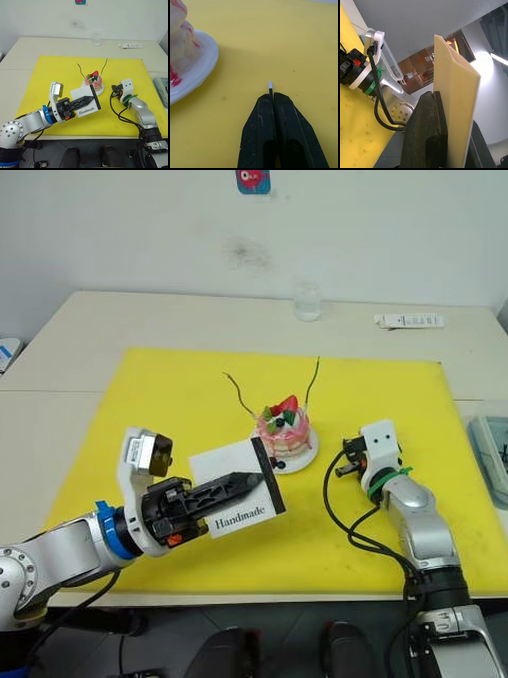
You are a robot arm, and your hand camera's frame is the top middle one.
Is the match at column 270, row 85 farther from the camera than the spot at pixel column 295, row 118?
Yes.
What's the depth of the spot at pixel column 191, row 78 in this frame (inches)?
3.9 in.
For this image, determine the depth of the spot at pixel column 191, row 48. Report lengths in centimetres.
10.7 cm.
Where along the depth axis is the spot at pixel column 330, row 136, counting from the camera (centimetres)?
8.1 cm.
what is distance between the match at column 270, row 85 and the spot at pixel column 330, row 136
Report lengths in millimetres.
53 mm.
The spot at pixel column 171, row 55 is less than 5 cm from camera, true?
No.
